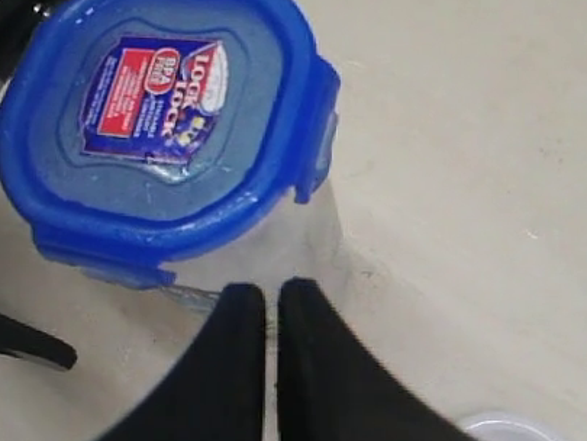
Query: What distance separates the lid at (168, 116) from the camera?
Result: 0.153 meters
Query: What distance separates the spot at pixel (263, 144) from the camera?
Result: 0.148 meters
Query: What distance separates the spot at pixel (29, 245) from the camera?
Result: 0.349 meters
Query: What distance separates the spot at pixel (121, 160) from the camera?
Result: 0.151 meters
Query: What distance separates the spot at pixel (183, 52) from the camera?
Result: 0.159 meters
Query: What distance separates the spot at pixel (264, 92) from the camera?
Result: 0.153 meters
